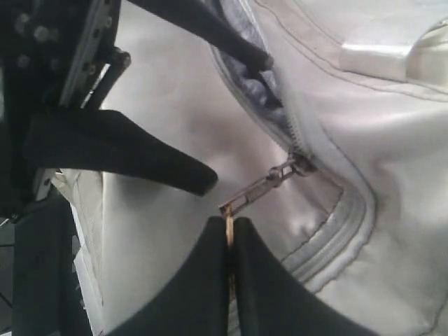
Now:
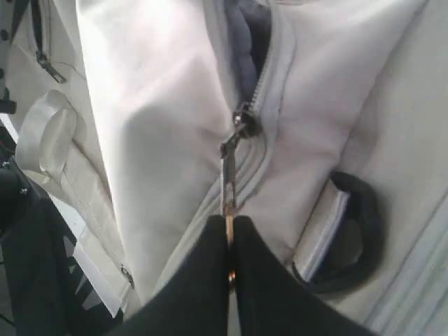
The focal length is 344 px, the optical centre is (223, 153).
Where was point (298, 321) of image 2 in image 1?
on the gripper
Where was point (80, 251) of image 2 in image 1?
[80, 260]
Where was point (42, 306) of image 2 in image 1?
[38, 298]
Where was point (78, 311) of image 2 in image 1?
[71, 311]
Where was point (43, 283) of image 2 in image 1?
[44, 276]
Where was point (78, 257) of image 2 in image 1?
[77, 265]
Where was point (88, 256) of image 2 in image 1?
[85, 267]
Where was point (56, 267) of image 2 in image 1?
[59, 264]
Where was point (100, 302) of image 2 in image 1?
hidden
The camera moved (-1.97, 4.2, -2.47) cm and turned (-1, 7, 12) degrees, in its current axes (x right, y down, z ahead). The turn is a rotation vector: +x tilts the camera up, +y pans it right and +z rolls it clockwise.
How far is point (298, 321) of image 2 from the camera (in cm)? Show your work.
Match in image 1: it moves with the camera, so can't triangulate
Estimated depth ~ 6.1 cm
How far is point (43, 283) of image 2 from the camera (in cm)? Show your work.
Match in image 1: (44, 276)
Lens distortion: small
With the camera's turn undone = (44, 276) rotated by (1, -7, -12) degrees = (20, 319)
Parallax in y = 319 - 283 = 36 px
Pixels from centre = 319 - 153 = 166 px
Depth = (focal length * move down - pixels from centre * move ahead) / parallax = (344 * 4.2 - 166 * (-2.47)) / 36 = (1444.8 - (-410.02)) / 36 = 1854.82 / 36 = 51.5 cm
